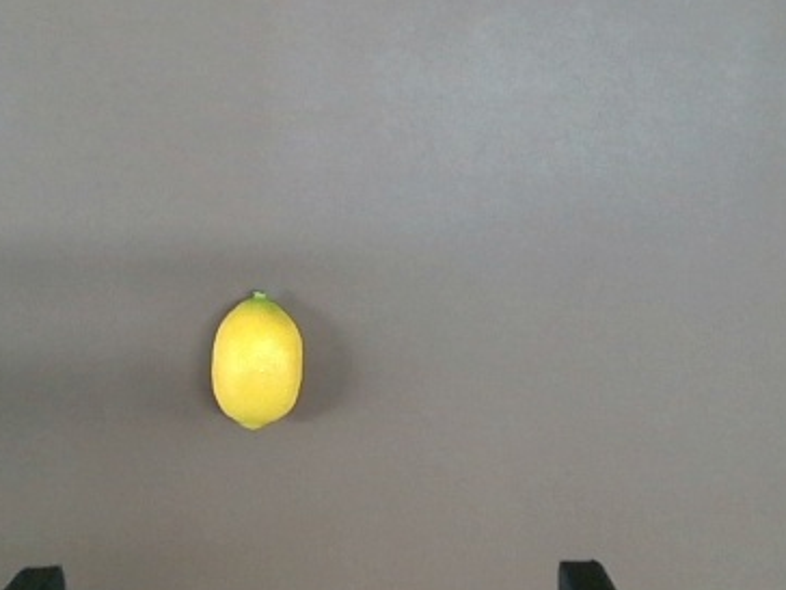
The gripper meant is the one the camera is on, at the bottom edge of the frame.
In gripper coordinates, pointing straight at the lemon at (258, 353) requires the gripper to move down.
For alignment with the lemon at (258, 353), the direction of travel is left.
